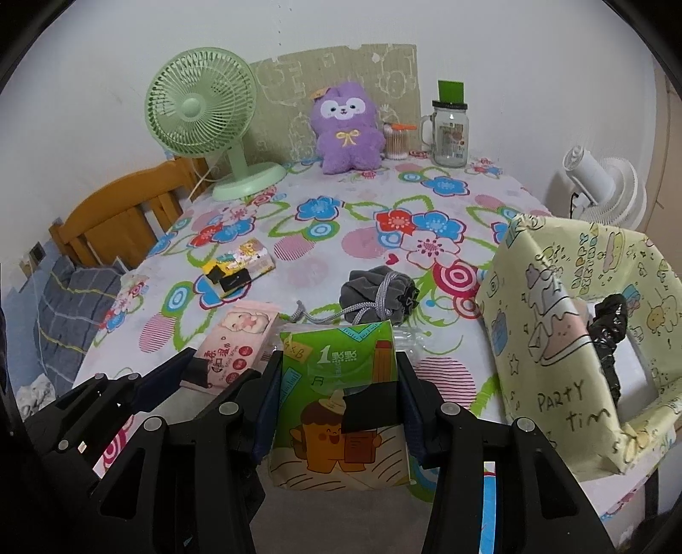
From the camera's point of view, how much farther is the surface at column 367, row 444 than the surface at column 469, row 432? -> Roughly 2.0 cm.
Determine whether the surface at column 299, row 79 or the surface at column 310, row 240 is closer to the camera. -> The surface at column 310, row 240.
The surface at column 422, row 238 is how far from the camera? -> Roughly 29.9 cm.
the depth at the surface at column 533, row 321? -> Roughly 11.4 cm.
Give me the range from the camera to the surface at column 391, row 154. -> Roughly 51.7 cm.
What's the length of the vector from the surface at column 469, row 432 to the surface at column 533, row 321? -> Roughly 8.8 cm.
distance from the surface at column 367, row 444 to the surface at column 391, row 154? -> Roughly 57.4 cm.
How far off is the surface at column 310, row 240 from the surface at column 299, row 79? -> Roughly 44.7 cm.
